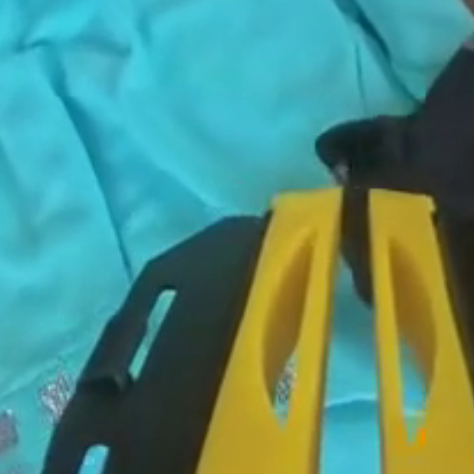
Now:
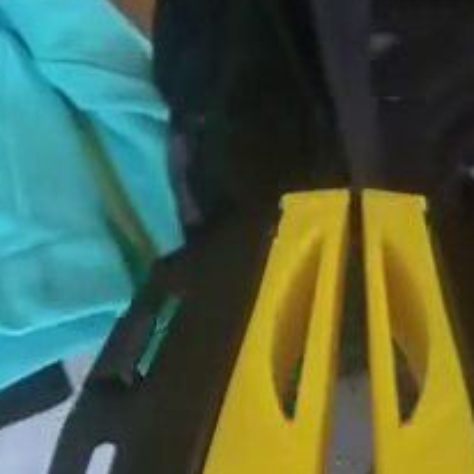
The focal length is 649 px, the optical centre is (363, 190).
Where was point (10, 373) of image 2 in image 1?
hidden
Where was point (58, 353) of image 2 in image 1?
hidden
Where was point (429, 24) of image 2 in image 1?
out of view
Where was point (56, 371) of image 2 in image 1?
hidden
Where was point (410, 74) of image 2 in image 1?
out of view
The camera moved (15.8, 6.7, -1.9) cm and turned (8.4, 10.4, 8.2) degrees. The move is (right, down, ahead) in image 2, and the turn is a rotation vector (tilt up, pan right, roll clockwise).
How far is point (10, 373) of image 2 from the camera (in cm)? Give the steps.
Same point in image 1: hidden, so can't triangulate
Depth ≈ 27.4 cm
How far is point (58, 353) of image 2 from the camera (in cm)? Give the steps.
Same point in image 1: hidden, so can't triangulate
Depth ≈ 28.3 cm
